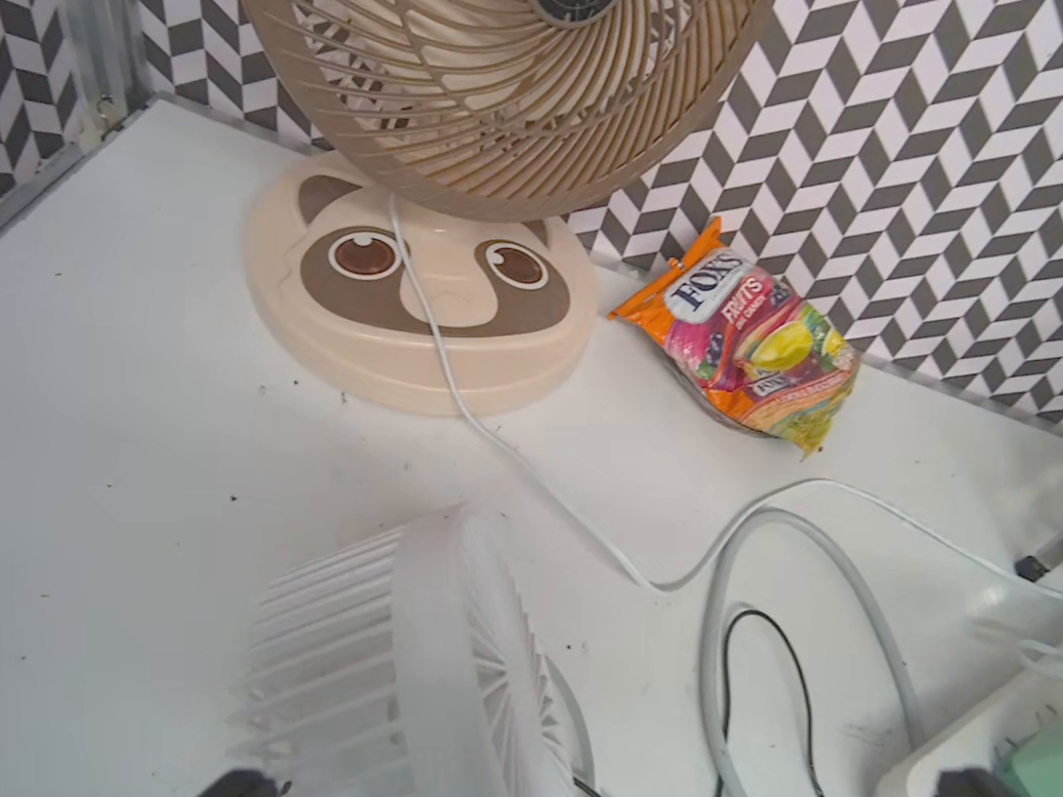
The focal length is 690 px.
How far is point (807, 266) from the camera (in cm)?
54.1
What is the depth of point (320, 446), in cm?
37.7
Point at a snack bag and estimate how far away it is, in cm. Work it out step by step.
Position in the image: (748, 340)
Opposite edges: (666, 270), (831, 421)
Size in the image = sqrt((831 - 666)^2 + (421 - 270)^2) = 224 px
True size: about 15.3 cm
Depth = focal length * true size / size in the image = 690 * 15.3 / 224 = 47.1 cm
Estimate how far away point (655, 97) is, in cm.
35.3
